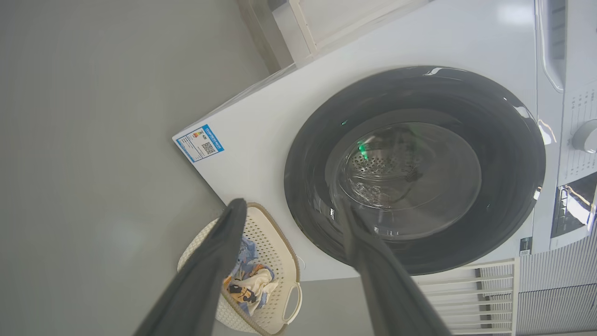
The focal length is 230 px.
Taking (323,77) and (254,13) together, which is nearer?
(323,77)

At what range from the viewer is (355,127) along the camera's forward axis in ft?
1.36

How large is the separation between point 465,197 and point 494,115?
0.20m

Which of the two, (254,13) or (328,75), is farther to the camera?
(254,13)

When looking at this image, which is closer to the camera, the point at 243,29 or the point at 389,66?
the point at 389,66

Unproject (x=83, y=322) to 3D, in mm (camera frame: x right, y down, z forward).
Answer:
(-315, 233, 316)

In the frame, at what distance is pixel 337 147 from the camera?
0.45 m

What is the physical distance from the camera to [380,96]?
0.36 meters

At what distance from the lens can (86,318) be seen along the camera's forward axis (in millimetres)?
320

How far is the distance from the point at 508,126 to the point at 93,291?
2.285ft

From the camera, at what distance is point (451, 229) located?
497 mm

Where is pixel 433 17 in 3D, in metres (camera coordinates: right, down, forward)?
(0.191, -0.208, 0.317)

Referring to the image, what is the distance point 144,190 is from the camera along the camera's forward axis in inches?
17.95

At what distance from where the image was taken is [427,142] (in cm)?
44.5

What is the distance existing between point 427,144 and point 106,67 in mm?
660

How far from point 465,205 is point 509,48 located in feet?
1.02

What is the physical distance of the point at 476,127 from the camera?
0.38 m

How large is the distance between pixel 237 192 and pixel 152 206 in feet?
0.60

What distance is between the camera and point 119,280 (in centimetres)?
37.3

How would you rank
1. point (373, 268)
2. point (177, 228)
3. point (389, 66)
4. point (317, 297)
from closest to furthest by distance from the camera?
point (373, 268)
point (389, 66)
point (177, 228)
point (317, 297)

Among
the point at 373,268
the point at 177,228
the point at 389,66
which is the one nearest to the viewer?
the point at 373,268

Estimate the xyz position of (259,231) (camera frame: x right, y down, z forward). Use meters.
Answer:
(-0.103, 0.182, 0.613)

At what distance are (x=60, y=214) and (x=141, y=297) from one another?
192 millimetres
